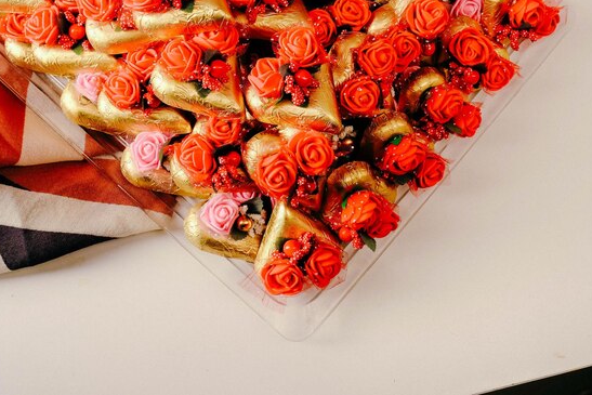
Q: I'm curious how wide the pink artificial rose near (220, 213) is. Roughly is fine. Tell me briefly.
A: Around 0.02m, I'd say.
Q: I'm curious how wide the triangular gold foil sweet near (301, 115) is. Roughly is fine. Tell me briefly.
A: Around 0.04m, I'd say.
Q: From where this photo was taken, how far away is the pink artificial rose near (220, 213)? Roughly is fine. Tell me briefly.
A: Its depth is about 0.44m.
Q: Give me a length estimate for the red artificial rose near (196, 158). Roughly is fine. Tell me briefly.
A: Estimated 0.02m.
Q: How far back from the lens is the triangular gold foil sweet near (301, 115)? Roughly is fine. Tell me briefly.
A: 0.42m or so.
